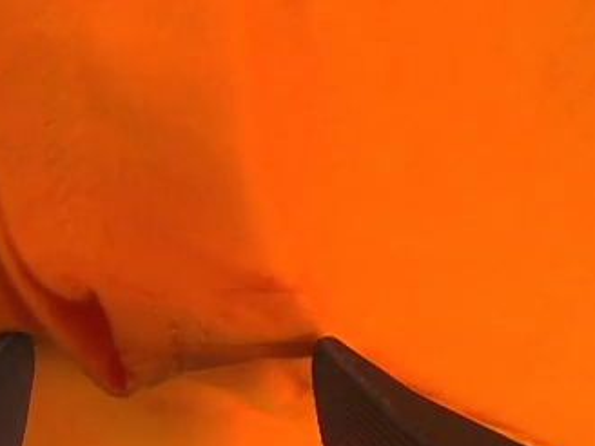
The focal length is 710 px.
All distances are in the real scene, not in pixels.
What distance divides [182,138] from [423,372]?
0.336 feet

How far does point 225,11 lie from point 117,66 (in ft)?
0.076

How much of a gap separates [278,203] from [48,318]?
0.183ft

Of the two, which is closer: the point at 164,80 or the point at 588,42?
the point at 164,80

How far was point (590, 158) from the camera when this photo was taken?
0.632 ft

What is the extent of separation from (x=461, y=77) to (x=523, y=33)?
0.016 meters

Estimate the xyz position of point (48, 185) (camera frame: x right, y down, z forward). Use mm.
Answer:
(-47, -7, 131)

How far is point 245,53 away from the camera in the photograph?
141 millimetres

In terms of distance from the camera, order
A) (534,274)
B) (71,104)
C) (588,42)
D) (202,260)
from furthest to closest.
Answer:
(534,274) → (588,42) → (202,260) → (71,104)

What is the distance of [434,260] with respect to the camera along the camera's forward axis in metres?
0.186

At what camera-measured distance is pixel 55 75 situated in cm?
12.4

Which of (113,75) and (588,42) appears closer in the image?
(113,75)

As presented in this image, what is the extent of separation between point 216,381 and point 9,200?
7.1 cm

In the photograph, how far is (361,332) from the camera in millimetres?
187

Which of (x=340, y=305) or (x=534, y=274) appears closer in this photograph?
(x=340, y=305)

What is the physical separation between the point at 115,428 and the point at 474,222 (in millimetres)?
102

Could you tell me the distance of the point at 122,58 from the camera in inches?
5.03

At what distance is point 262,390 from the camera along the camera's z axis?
0.588 ft

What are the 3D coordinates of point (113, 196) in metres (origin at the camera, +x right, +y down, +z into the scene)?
(-0.036, -0.005, 0.138)

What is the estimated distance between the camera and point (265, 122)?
5.91 inches

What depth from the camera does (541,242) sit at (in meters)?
0.198

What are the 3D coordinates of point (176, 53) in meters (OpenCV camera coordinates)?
(-0.022, -0.031, 0.132)

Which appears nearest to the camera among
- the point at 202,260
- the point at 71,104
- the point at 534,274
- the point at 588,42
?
the point at 71,104
